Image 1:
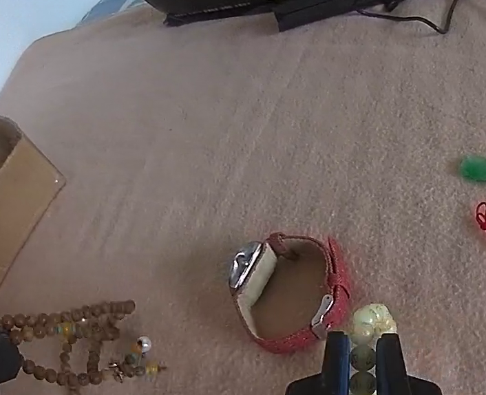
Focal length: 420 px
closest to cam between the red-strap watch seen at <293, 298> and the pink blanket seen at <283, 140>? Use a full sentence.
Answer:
Looking at the red-strap watch seen at <293, 298> and the pink blanket seen at <283, 140>, what sits nearer the lens is the red-strap watch.
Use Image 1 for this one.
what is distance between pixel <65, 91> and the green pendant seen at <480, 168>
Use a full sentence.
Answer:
The vector from pixel <65, 91> to the green pendant seen at <480, 168> has a length of 48.2 centimeters.
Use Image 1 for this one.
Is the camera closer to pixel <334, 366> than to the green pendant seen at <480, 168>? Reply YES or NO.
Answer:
YES
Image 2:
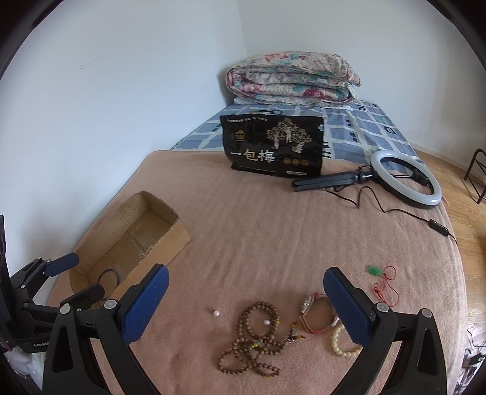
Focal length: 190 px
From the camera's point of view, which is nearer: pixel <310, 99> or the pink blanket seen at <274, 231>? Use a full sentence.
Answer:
Between pixel <310, 99> and the pink blanket seen at <274, 231>, the one that comes first in depth is the pink blanket seen at <274, 231>.
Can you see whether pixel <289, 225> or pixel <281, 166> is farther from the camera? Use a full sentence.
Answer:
Of pixel <289, 225> and pixel <281, 166>, the one sitting further away is pixel <281, 166>.
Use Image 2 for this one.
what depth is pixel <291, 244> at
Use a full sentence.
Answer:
The camera is separated from pixel <291, 244> by 31.4 centimeters.
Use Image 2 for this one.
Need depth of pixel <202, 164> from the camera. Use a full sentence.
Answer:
The distance between the camera and pixel <202, 164> comes out to 53.2 centimeters.
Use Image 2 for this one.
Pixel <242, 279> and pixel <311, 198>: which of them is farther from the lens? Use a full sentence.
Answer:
Looking at pixel <242, 279> and pixel <311, 198>, the one further back is pixel <311, 198>.
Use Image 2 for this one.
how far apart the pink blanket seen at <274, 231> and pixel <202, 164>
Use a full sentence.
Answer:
The 3D distance between the pink blanket seen at <274, 231> and pixel <202, 164> comes to 31.6 centimeters.
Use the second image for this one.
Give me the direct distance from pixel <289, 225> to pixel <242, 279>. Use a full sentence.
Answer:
The actual distance between pixel <289, 225> and pixel <242, 279> is close to 13.3 centimeters.
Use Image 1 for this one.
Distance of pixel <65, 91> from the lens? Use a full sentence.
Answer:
From the lens, pixel <65, 91> is about 50.2 centimeters away.
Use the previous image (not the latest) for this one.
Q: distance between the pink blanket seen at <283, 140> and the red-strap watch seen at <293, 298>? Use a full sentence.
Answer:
The actual distance between the pink blanket seen at <283, 140> and the red-strap watch seen at <293, 298> is close to 11.5 centimeters.
